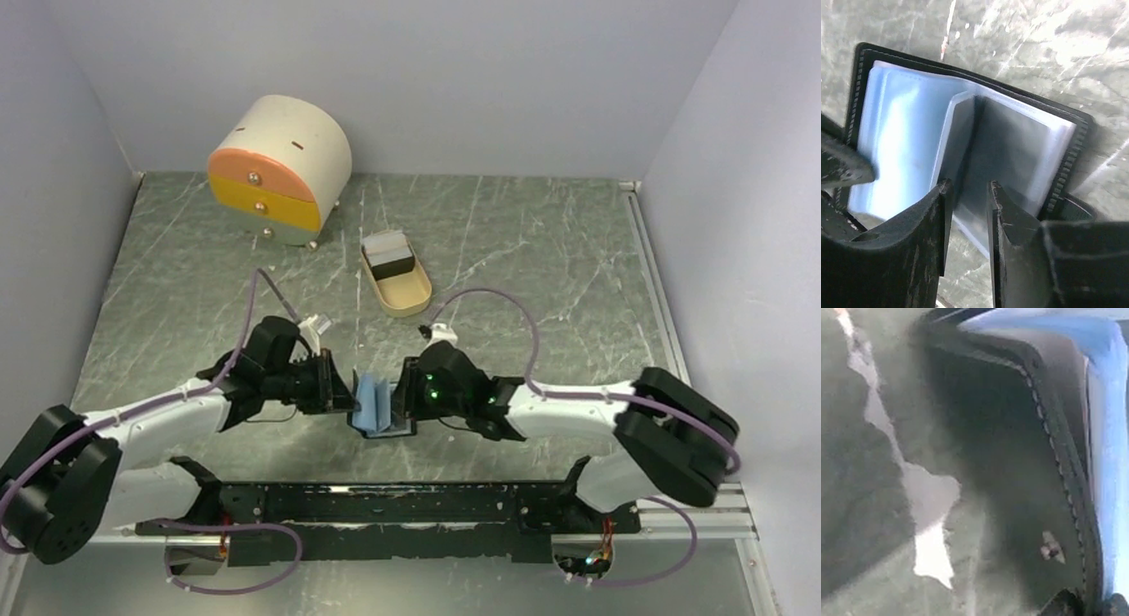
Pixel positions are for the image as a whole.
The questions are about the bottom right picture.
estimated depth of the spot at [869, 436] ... 15.9cm.
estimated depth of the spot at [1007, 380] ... 12.7cm.
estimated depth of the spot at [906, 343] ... 15.9cm.
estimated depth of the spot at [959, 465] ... 17.5cm.
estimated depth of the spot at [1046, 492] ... 13.4cm.
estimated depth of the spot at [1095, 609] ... 12.7cm.
